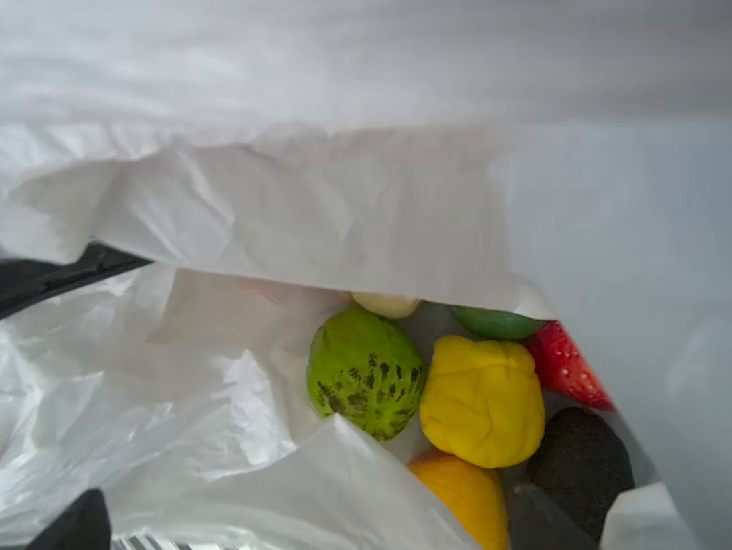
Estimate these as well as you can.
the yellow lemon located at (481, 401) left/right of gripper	right
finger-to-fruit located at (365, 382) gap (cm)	14.9
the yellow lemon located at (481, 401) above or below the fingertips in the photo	above
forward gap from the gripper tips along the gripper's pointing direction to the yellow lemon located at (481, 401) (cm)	11.7
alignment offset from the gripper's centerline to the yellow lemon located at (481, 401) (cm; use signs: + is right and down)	[9.3, 8.5]
